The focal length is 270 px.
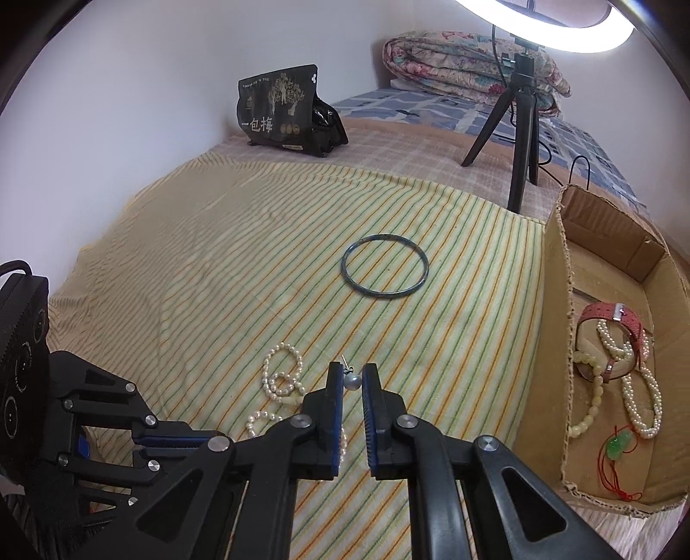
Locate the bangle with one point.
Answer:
(385, 270)

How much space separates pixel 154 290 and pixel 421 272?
0.856ft

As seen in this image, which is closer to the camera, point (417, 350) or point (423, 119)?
point (417, 350)

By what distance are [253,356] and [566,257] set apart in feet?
0.698

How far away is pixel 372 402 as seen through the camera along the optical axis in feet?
0.297

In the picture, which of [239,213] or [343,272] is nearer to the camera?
[343,272]

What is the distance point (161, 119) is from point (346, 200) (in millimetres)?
454

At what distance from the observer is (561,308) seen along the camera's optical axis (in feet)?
0.367

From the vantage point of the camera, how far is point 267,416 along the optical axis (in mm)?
146

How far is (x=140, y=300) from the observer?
0.717ft

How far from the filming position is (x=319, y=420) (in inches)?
3.19

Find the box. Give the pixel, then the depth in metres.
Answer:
(556, 345), 0.106 metres

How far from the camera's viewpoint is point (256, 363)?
6.63 inches

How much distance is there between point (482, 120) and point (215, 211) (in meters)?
0.722

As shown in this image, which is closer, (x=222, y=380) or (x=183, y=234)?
(x=222, y=380)

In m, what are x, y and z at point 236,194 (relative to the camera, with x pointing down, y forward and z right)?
(-0.140, 0.310, -0.146)

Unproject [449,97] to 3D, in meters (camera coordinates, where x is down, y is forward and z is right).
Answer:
(-0.768, 0.730, 0.386)

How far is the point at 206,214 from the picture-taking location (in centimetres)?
29.0

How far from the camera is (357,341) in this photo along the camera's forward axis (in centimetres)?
17.2
